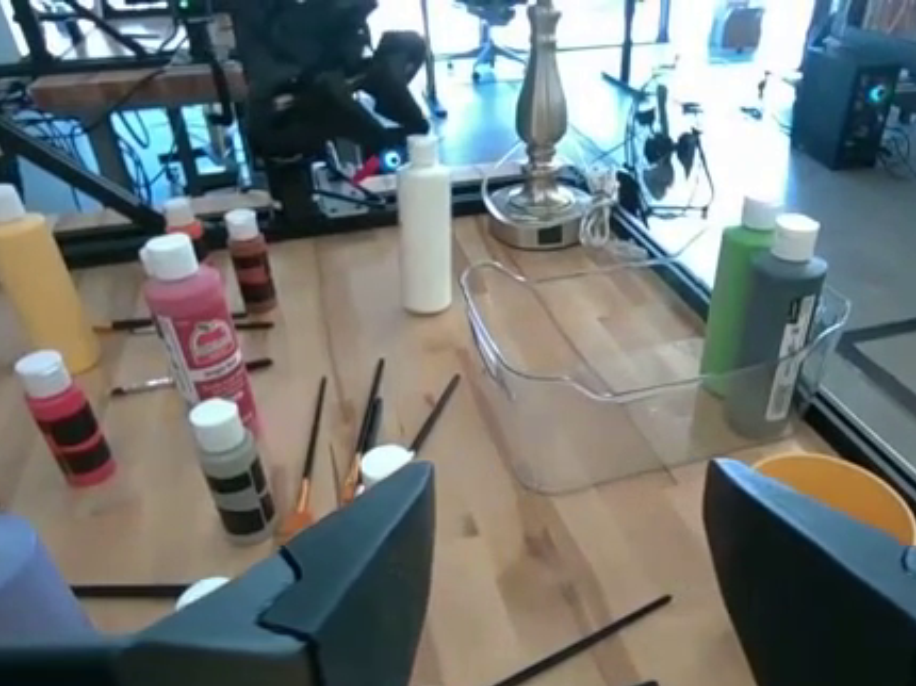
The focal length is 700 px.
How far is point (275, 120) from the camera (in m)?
0.594
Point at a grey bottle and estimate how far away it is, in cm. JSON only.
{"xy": [791, 273], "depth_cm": 44.9}
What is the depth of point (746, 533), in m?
0.091
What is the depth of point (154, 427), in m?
0.547
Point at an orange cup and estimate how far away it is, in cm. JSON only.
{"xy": [825, 478], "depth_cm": 35.2}
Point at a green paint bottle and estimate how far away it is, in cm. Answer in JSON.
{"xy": [748, 237], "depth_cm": 48.9}
